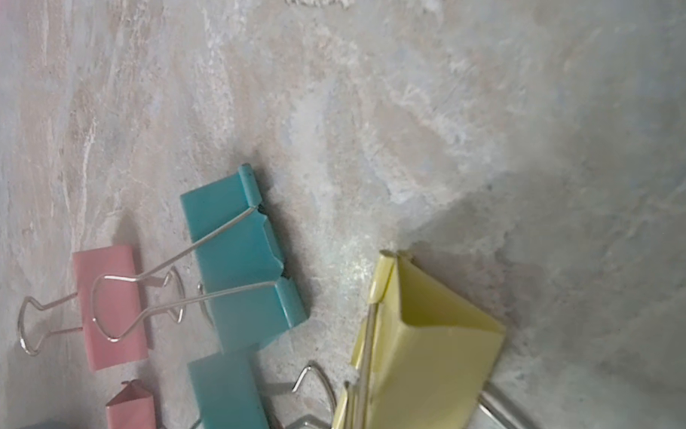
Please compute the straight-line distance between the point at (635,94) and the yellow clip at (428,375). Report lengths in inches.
2.5 in
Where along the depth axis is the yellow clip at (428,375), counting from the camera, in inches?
4.1 in
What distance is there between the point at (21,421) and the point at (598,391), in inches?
19.7 in
